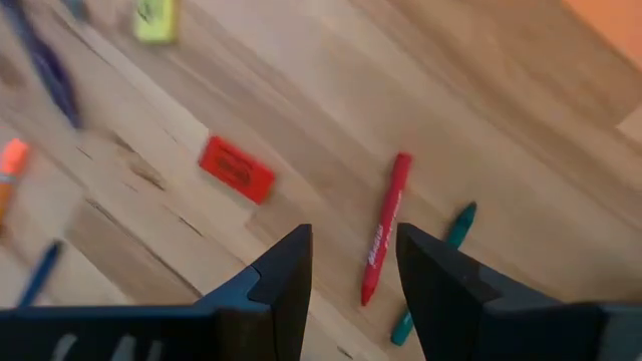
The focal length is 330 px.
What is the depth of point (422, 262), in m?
0.084
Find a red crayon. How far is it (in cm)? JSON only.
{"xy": [386, 226], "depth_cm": 17.6}
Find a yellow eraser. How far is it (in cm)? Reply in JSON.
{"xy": [155, 18], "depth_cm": 19.2}
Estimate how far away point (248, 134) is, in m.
0.189
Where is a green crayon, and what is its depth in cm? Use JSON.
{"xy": [459, 230], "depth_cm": 16.6}
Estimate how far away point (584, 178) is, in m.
0.153
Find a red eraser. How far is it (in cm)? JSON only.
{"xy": [236, 167], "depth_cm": 19.1}
